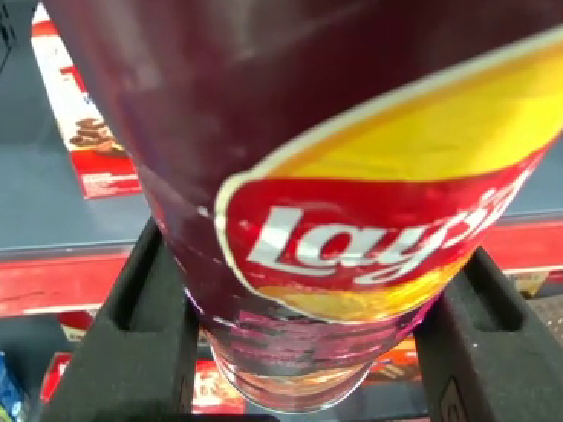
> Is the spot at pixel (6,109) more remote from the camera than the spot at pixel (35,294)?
Yes
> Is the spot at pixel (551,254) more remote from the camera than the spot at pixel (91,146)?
Yes
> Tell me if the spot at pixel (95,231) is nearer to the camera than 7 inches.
No
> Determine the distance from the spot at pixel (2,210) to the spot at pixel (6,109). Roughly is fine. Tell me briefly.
approx 5 inches
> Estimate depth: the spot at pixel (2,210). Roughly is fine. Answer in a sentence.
The camera is 15 inches from the spot at pixel (2,210).
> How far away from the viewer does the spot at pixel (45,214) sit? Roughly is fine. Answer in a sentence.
It's about 15 inches away.
